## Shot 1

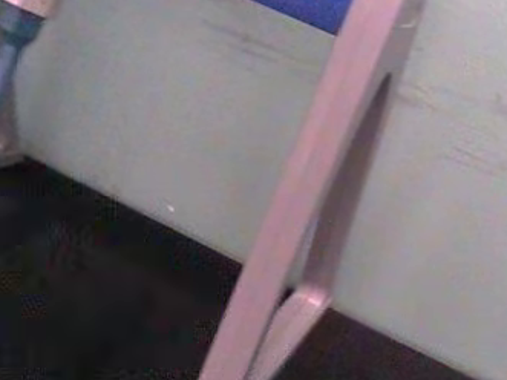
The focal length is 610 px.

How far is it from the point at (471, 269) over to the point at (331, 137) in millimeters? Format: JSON {"estimate_mm": 191}
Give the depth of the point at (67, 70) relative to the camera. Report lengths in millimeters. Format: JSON {"estimate_mm": 506}
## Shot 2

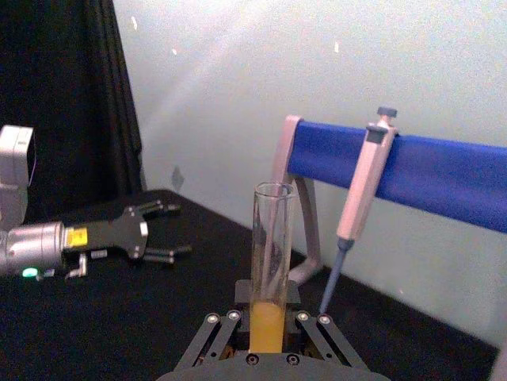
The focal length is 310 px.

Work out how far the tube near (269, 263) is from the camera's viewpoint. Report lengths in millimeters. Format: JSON {"estimate_mm": 125}
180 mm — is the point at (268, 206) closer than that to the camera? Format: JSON {"estimate": true}
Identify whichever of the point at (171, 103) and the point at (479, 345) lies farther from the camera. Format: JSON {"estimate": "point at (171, 103)"}
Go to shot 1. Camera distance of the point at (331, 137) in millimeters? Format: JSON {"estimate_mm": 271}
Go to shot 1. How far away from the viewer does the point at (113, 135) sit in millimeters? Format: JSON {"estimate_mm": 503}
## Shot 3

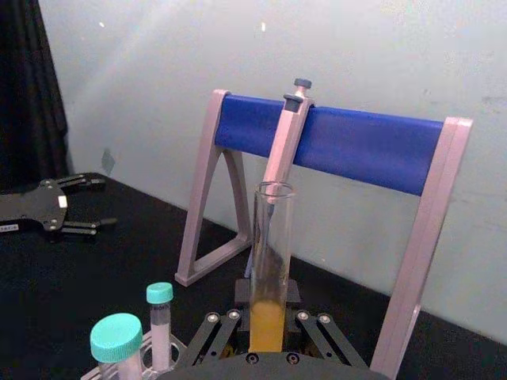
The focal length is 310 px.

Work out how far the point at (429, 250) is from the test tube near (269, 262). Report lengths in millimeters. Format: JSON {"estimate_mm": 214}
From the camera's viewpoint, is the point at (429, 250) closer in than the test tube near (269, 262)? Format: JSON {"estimate": false}
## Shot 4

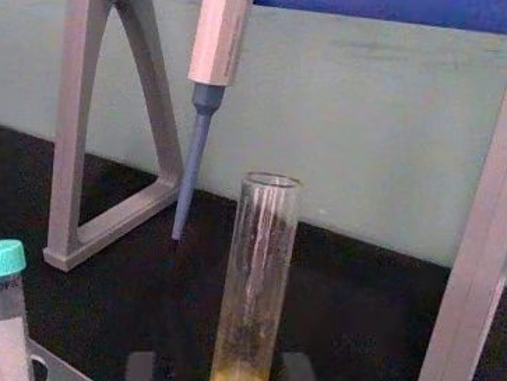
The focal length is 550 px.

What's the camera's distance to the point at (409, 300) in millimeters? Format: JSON {"estimate_mm": 412}
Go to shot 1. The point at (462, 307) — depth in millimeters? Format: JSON {"estimate_mm": 411}
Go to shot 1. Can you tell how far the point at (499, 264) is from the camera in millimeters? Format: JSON {"estimate_mm": 392}
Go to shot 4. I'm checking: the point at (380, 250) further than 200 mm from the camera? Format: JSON {"estimate": true}
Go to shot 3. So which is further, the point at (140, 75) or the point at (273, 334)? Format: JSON {"estimate": "point at (140, 75)"}
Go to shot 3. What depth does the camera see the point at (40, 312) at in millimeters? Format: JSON {"estimate_mm": 391}
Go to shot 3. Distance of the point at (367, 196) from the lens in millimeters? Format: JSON {"estimate_mm": 445}
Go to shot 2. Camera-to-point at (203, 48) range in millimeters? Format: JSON {"estimate_mm": 665}
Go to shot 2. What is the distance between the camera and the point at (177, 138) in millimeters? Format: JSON {"estimate_mm": 832}
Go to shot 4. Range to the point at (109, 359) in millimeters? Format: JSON {"estimate_mm": 336}
